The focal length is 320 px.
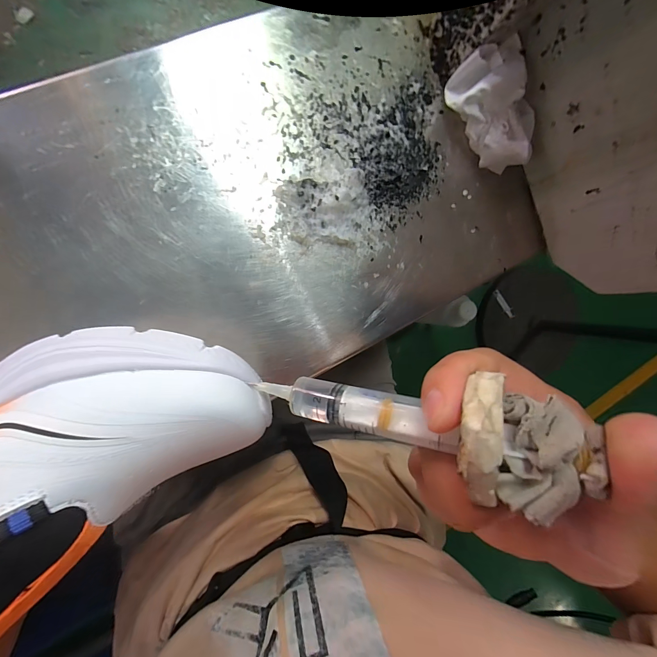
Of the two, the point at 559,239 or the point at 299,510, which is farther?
the point at 299,510

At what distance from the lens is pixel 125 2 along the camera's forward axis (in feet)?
0.709

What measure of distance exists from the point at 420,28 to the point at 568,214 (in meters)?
0.177

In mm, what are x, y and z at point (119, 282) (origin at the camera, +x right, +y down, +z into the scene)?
(-132, -29, 202)

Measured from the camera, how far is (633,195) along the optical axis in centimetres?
20.5

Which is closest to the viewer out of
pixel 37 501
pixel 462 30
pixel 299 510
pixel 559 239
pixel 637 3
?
pixel 37 501

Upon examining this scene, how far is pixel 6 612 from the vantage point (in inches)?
4.37

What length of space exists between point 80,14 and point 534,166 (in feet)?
1.107

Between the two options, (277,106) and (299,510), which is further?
(299,510)

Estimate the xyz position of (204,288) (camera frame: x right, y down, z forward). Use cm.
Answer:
(-8.3, -2.6, 21.5)

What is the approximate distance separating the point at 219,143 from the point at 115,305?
0.125 metres

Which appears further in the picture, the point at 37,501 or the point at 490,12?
the point at 490,12

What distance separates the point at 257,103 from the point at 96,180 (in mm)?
113

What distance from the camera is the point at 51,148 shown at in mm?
190

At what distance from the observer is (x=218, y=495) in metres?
0.325

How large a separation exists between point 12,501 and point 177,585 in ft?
0.774

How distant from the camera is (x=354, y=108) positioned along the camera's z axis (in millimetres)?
229

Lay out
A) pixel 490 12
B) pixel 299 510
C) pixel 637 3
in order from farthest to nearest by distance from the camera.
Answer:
pixel 299 510, pixel 490 12, pixel 637 3

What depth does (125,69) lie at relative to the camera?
7.74 inches

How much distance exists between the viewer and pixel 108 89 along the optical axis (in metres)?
0.194

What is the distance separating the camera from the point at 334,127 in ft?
0.745

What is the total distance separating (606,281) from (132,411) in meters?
0.322

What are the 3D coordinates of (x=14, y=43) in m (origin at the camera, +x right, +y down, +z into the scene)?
(-0.200, -0.181, 0.204)
